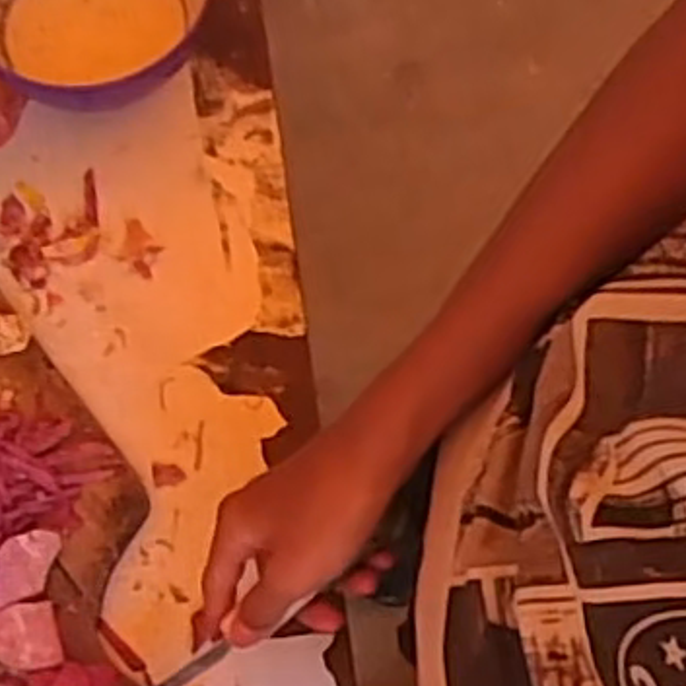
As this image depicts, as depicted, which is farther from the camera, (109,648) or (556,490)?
(109,648)

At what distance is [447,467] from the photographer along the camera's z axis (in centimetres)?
48.9

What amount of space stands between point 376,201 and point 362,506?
3.222ft

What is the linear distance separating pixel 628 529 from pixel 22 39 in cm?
53.0

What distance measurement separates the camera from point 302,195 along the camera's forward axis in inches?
56.28

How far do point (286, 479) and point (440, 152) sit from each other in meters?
1.014

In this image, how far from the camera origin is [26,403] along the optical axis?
0.635 metres

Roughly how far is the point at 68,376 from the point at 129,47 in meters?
0.219

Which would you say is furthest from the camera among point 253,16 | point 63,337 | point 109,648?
point 253,16

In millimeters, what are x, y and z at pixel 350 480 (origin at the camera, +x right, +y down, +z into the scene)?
(3, 60, 500)

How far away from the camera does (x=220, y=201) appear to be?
700 mm

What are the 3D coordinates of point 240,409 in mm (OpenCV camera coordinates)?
(-59, 38, 654)

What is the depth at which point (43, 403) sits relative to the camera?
0.635m

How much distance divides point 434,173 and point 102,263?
2.760 ft

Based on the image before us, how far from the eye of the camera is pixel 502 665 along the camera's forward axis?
0.395 metres

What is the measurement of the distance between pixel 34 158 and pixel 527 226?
36.0cm

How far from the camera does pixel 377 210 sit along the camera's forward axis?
1.446 metres

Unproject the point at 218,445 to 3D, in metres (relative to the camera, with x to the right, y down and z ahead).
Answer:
(-0.071, 0.058, 0.647)

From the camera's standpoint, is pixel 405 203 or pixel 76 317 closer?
pixel 76 317

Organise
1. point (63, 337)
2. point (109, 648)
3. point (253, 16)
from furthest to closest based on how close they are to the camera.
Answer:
1. point (253, 16)
2. point (63, 337)
3. point (109, 648)

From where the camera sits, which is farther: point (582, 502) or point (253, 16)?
point (253, 16)

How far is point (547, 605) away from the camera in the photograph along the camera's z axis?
362mm

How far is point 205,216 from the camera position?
697mm
